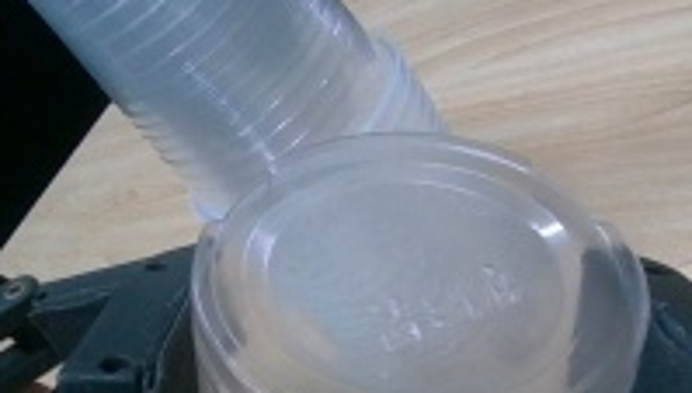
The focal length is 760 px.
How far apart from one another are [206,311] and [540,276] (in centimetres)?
4.0

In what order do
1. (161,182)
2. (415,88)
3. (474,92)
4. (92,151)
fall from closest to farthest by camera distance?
(415,88) → (474,92) → (161,182) → (92,151)

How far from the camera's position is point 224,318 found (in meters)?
0.086

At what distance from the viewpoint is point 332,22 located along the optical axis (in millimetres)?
183

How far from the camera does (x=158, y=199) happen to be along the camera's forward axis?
18.38 inches

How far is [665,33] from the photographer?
0.967ft

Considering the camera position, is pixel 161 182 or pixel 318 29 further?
pixel 161 182

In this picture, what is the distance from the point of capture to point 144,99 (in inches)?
7.05

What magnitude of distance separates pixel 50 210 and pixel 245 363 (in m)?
0.535

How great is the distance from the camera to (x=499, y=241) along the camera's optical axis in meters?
0.095

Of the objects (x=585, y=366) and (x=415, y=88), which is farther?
(x=415, y=88)

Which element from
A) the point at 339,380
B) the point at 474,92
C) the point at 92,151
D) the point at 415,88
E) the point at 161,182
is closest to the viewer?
the point at 339,380

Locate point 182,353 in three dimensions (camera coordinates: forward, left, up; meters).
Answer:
(0.085, 0.019, -0.018)

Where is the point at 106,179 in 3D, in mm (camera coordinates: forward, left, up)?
(547, 174, 12)

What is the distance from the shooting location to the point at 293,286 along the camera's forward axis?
9.1 centimetres

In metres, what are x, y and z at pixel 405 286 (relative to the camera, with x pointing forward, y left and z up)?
(0.091, -0.007, -0.011)

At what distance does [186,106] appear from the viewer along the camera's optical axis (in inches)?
6.93

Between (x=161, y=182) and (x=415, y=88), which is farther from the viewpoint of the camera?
(x=161, y=182)

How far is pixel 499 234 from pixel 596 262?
0.040ft

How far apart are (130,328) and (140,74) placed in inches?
4.12

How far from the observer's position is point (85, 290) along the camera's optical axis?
0.519 ft

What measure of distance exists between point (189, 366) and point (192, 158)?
105mm

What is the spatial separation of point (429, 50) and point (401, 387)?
33.0cm
